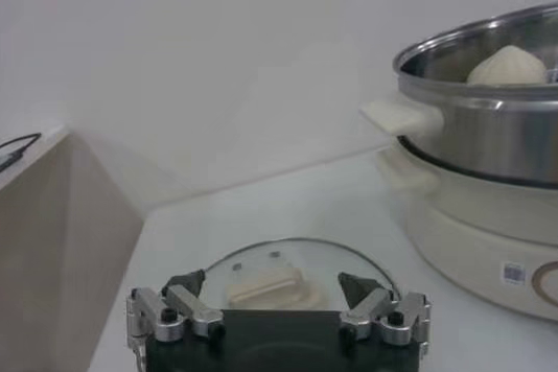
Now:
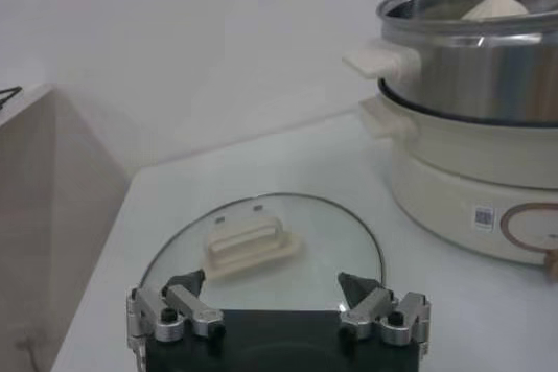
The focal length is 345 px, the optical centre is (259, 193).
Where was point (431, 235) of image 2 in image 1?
[455, 286]
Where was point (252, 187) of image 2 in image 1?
[267, 230]
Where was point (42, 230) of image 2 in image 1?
[53, 269]
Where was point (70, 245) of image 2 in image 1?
[80, 284]
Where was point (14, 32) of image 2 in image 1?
[36, 81]
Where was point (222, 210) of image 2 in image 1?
[238, 255]
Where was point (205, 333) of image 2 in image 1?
on the gripper
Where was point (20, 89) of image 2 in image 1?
[39, 135]
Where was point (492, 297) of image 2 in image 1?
[528, 359]
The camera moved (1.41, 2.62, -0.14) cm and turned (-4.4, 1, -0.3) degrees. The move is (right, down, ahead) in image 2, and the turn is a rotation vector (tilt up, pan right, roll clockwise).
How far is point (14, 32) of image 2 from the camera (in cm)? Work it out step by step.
In image 1: (36, 81)
Lens distortion: small
Corrected for the turn = (36, 81) rotated by (4.4, -1, 0.3) degrees = (21, 48)
Disparity in y = 48 - 32 = 16 px
Pixels from centre = 48 - 193 = -145 px
Depth = (focal length * move down - pixels from centre * move ahead) / disparity = (345 * 2.62 - (-145) * (-0.14)) / 16 = (903.9 - 20.3) / 16 = 883.6 / 16 = 55.2 cm
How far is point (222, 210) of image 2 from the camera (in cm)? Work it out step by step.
In image 1: (238, 255)
Lens distortion: small
Corrected for the turn = (238, 255) rotated by (4.4, -1, 0.3) degrees = (232, 228)
Disparity in y = 228 - 210 = 18 px
Pixels from centre = 228 - 193 = 35 px
Depth = (focal length * move down - pixels from centre * move ahead) / disparity = (345 * 2.62 - 35 * (-0.14)) / 18 = (903.9 - (-4.9)) / 18 = 908.8 / 18 = 50.5 cm
